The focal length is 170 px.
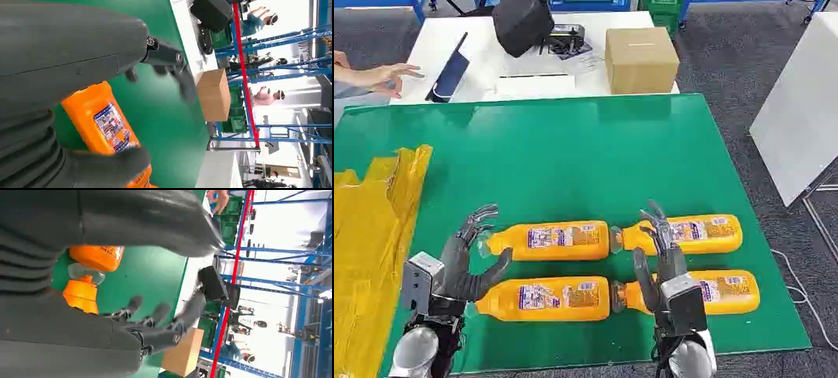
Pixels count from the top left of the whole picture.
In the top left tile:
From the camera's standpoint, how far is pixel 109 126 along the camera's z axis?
11.41 inches

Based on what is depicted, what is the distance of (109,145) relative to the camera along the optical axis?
0.286 metres

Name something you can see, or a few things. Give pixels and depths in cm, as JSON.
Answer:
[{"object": "orange bottle", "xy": [106, 121], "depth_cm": 28.6}]

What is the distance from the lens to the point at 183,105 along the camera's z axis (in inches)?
26.96
